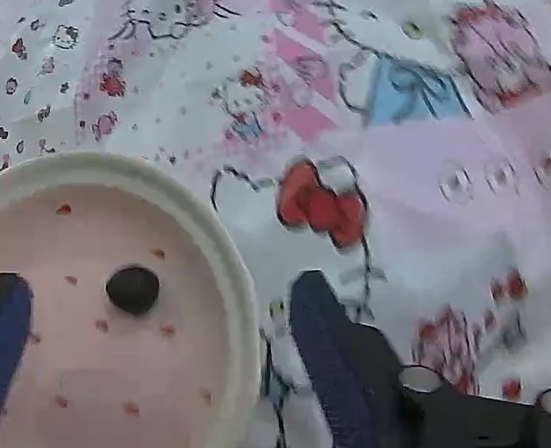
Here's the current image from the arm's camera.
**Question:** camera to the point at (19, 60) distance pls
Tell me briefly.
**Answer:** From the viewpoint of this photo, the point at (19, 60) is 0.276 m away.

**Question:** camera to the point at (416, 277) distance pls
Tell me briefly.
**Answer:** From the viewpoint of this photo, the point at (416, 277) is 0.197 m away.

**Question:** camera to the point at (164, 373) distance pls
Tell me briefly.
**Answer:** From the viewpoint of this photo, the point at (164, 373) is 0.215 m away.

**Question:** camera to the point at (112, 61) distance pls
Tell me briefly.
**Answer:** From the viewpoint of this photo, the point at (112, 61) is 0.265 m away.

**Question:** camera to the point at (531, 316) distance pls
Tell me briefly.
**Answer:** From the viewpoint of this photo, the point at (531, 316) is 0.190 m away.

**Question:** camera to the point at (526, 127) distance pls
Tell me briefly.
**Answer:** From the viewpoint of this photo, the point at (526, 127) is 0.206 m away.

